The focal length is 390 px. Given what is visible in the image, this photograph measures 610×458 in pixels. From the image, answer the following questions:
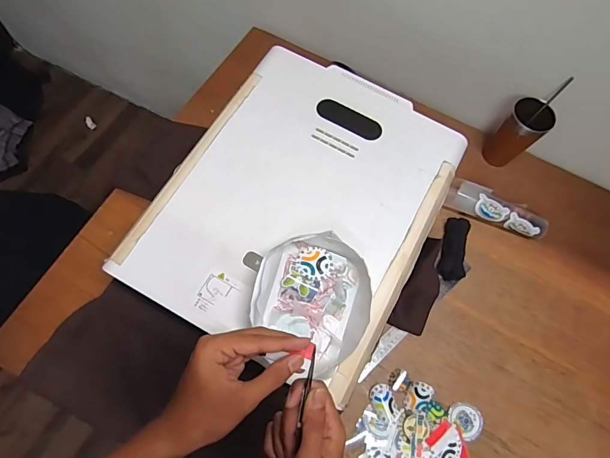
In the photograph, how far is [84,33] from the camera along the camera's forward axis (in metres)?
1.792

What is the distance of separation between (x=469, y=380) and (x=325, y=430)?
445 millimetres

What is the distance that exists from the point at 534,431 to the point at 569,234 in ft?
1.383

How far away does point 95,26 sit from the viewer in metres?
1.771

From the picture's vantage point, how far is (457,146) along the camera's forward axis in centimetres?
68.6

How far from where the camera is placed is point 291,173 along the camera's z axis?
643mm

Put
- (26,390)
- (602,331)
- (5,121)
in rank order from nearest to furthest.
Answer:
(602,331) < (26,390) < (5,121)

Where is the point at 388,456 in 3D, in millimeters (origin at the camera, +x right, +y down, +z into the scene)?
(140, 379, 651)

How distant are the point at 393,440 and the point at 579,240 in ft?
1.935

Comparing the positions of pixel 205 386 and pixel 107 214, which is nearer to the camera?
pixel 205 386

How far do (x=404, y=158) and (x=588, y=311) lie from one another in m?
0.493

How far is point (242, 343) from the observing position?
35.8 centimetres

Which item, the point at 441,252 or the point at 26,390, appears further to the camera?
the point at 26,390

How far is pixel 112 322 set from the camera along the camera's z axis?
25.20 inches

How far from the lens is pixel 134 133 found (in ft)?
5.776

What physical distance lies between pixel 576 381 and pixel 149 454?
747 millimetres

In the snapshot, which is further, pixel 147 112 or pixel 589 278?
pixel 147 112

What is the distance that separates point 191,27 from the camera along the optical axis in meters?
1.853

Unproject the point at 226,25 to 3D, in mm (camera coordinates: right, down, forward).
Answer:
(-380, -986, 1893)

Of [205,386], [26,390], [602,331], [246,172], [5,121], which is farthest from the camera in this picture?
[5,121]

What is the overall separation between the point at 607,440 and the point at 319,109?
2.539 feet

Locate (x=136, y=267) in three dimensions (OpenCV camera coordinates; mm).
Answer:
(-249, 57, 577)

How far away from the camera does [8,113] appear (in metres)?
1.728
